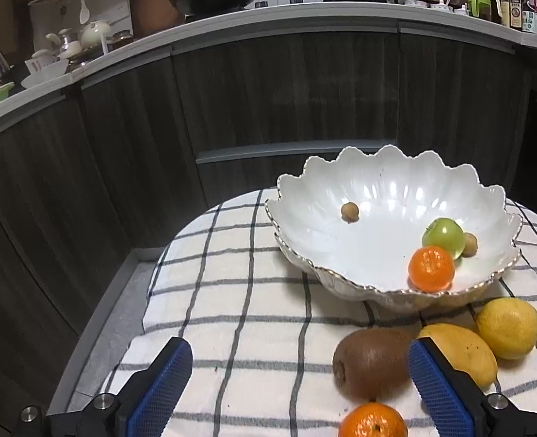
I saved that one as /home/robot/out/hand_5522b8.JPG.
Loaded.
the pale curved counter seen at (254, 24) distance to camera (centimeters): 64.8
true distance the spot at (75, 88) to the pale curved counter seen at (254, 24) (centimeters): 60.6
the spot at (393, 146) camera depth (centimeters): 40.8
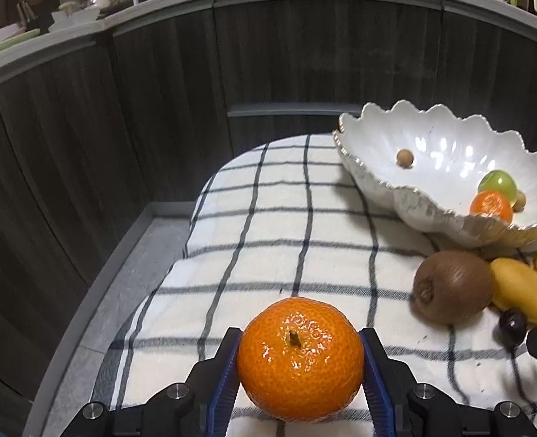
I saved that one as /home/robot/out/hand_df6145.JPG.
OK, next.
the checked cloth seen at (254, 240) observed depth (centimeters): 28.0
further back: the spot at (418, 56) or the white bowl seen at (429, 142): spot at (418, 56)
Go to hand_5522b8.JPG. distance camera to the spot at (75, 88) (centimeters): 76.8
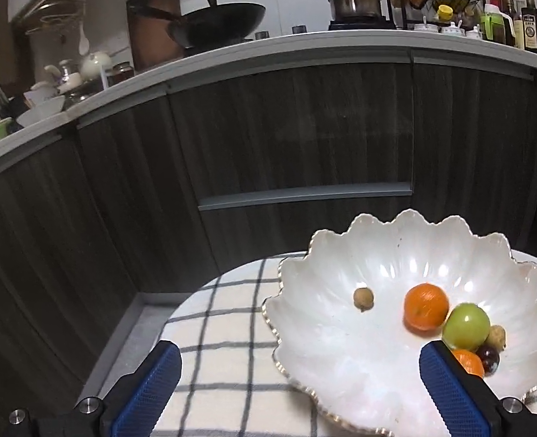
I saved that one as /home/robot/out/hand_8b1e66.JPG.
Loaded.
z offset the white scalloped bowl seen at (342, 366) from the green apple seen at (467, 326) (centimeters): 4.3
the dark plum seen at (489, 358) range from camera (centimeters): 18.8
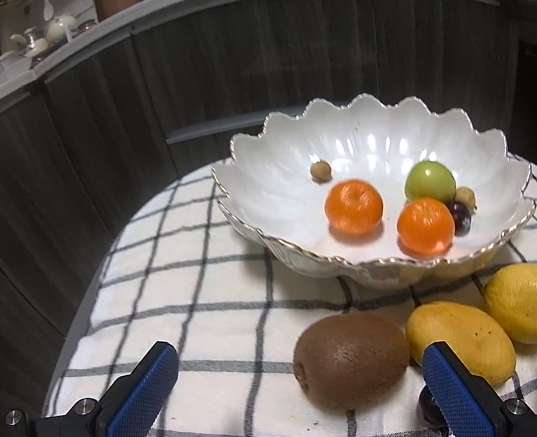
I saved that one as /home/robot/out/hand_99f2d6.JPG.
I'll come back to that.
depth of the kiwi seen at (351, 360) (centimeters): 12.8
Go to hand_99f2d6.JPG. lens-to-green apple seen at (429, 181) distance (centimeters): 22.6
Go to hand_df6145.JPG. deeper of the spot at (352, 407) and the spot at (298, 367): spot at (352, 407)
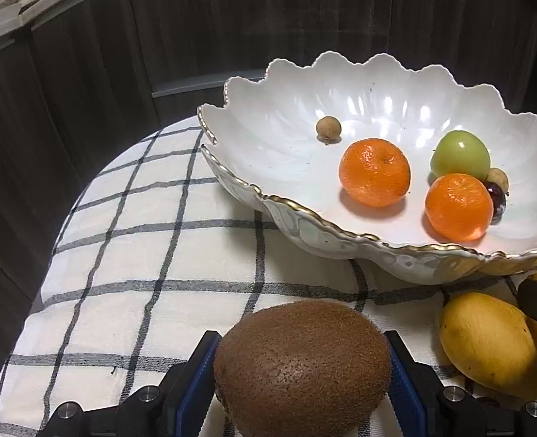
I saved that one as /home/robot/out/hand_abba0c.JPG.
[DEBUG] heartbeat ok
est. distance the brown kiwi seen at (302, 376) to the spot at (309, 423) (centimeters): 1.5
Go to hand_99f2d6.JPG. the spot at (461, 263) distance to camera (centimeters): 14.1
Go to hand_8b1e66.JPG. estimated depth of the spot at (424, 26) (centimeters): 71.4
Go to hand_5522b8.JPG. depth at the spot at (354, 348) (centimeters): 18.5
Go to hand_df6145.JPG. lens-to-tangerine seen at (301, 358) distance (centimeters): 8.5
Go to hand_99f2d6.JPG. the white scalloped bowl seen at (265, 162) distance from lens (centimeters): 32.1
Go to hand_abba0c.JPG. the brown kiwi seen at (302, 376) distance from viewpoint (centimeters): 7.6
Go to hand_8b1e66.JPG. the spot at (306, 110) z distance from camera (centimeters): 67.3
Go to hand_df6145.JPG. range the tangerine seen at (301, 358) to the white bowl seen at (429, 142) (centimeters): 40.8
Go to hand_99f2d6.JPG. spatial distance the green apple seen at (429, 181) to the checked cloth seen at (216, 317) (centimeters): 20.8
